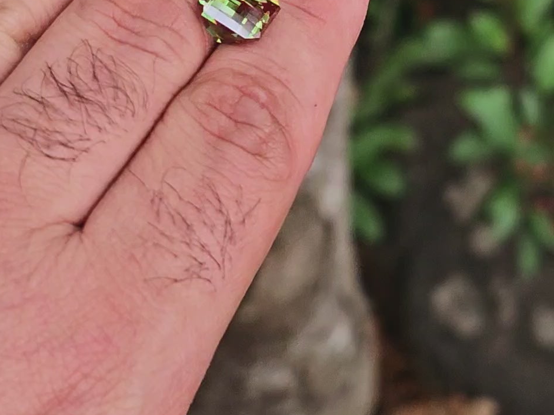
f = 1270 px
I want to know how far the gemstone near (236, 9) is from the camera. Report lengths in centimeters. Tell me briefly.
Around 22.7 centimetres.
